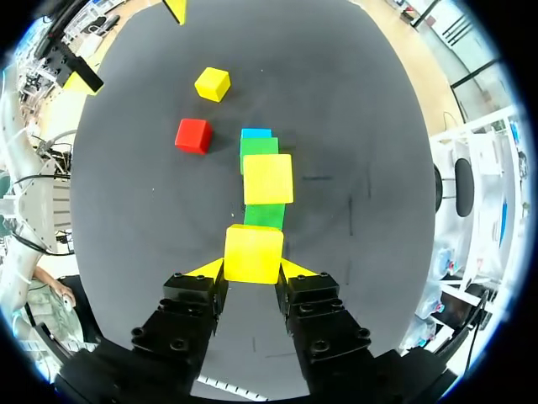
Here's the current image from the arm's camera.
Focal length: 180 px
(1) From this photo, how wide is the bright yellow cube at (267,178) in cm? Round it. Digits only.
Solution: 3
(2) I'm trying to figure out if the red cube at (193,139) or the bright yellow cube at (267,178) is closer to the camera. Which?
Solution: bright yellow cube
